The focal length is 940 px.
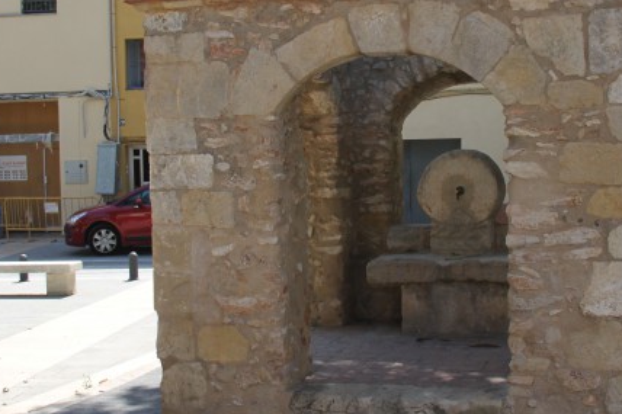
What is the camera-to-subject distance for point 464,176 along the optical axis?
932cm

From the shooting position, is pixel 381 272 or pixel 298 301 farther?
pixel 381 272

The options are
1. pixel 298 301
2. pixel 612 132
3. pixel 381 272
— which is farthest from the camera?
pixel 381 272

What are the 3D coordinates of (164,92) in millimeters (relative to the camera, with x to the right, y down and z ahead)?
(-978, -773, 6406)

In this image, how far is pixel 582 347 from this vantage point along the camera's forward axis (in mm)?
5532

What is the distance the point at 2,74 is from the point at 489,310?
16.9m

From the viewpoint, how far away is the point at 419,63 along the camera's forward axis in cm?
996

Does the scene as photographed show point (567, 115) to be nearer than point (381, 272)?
Yes

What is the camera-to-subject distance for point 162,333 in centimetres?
652

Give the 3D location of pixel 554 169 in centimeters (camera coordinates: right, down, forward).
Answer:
(145, -23, 554)

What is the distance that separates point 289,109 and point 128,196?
13.0 meters

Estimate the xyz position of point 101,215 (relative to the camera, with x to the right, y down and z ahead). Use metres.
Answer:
(-4.06, 0.17, 18.56)

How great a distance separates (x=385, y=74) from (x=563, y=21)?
184 inches

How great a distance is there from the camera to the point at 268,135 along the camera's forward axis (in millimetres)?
6173

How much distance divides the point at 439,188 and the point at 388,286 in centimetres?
126

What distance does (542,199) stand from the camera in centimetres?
558

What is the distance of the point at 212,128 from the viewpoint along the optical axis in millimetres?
6291

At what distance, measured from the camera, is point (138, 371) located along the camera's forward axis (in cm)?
836

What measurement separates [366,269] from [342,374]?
6.13 feet

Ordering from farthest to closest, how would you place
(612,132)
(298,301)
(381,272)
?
(381,272) > (298,301) > (612,132)

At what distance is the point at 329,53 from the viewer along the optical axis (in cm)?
598

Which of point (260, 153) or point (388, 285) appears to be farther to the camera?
point (388, 285)

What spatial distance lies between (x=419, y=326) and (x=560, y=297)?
3722 mm
